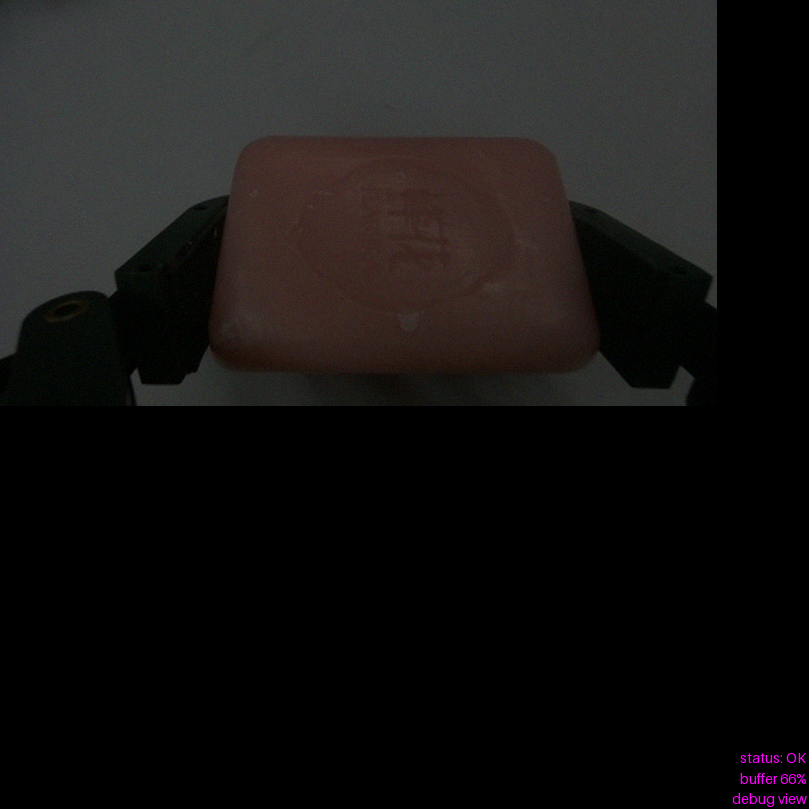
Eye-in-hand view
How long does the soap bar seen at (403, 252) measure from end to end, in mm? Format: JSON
{"answer_mm": 74}

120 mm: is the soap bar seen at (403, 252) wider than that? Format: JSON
{"answer": false}

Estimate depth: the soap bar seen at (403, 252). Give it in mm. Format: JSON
{"answer_mm": 72}

